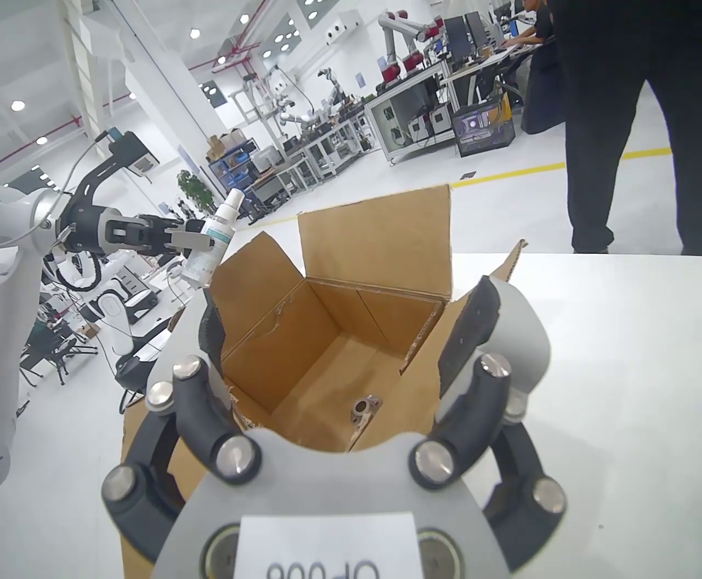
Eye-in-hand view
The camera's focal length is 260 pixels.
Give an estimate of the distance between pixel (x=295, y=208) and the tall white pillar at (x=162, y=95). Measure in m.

3.14 m

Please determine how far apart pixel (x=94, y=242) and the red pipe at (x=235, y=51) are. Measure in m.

8.43 m

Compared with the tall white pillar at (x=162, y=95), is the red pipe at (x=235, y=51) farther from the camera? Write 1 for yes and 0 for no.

1

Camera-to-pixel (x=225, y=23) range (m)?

5.52 m

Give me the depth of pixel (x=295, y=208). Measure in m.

4.53 m

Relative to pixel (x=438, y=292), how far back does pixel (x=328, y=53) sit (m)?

5.29 m

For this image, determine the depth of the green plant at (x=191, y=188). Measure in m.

5.50 m

